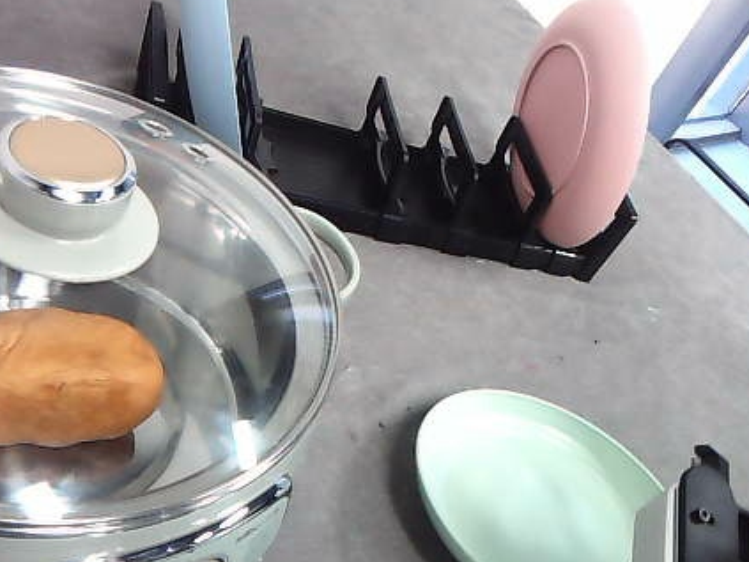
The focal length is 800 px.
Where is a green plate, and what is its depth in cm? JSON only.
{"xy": [535, 493], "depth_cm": 56.1}
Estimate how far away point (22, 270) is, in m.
0.285
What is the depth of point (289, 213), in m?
0.407
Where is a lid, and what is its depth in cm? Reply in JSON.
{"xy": [232, 348], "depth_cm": 44.2}
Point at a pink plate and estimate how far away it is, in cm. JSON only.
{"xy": [581, 94], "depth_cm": 63.0}
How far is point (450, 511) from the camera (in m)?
0.517
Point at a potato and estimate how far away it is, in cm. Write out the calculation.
Position in the image: (50, 378)
Edge pixels: (46, 309), (46, 445)
Size in pixels = 445 - 309 = 136 px
Actual size ≈ 6.1 cm
Distance from the camera = focal length * actual size / size in pixels = 800 * 6.1 / 136 = 35.9 cm
